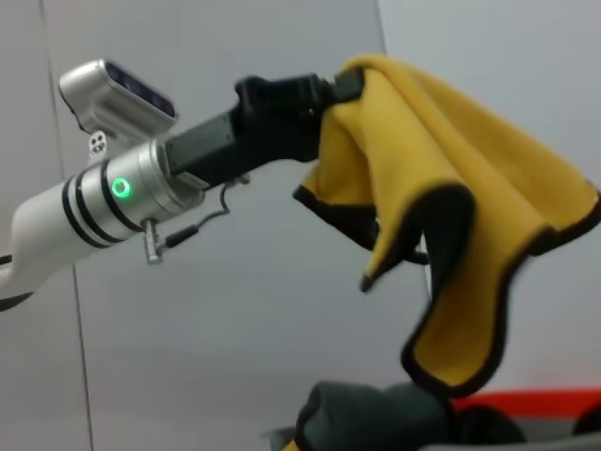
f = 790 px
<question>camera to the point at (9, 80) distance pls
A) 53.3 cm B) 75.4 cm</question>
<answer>B)</answer>
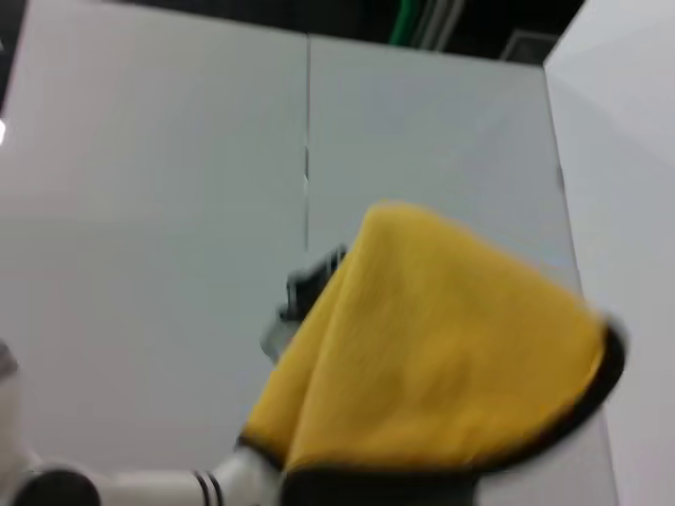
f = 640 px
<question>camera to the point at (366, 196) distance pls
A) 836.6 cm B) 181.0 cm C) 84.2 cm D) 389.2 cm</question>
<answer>C)</answer>
